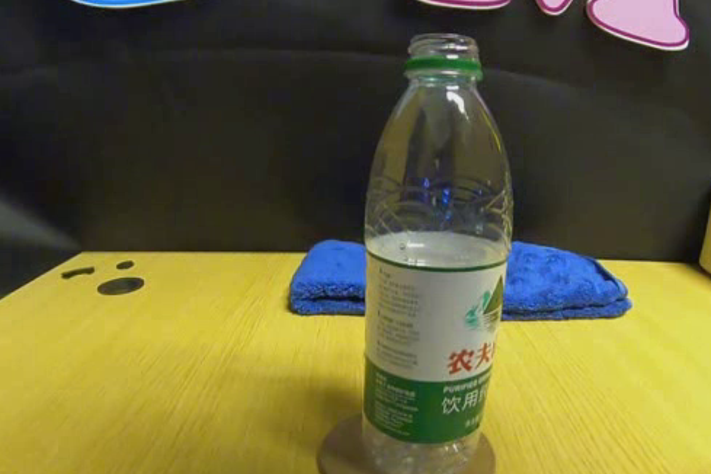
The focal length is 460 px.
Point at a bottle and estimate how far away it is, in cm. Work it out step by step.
Position in the image: (441, 202)
Endpoints: (368, 255), (506, 260)
Apparent span = sqrt((506 - 368)^2 + (260 - 255)^2) = 138 px
Actual span: about 5.4 cm
Depth = focal length * actual span / apparent span = 460 * 5.4 / 138 = 18.0 cm
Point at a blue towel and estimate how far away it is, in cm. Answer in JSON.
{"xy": [557, 287], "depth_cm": 42.2}
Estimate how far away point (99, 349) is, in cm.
33.7
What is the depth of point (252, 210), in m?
0.513
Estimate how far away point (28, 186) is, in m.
0.464
